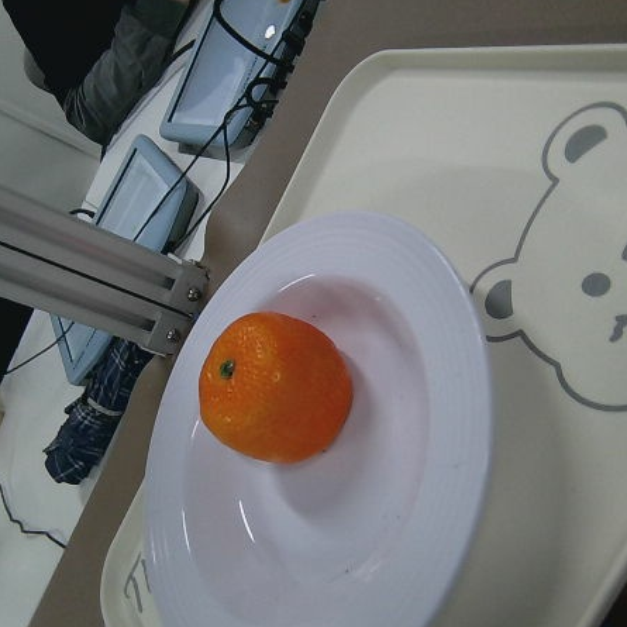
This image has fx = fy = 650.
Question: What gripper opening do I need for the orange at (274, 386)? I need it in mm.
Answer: 72 millimeters.

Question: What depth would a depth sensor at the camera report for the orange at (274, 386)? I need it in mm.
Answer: 288 millimeters.

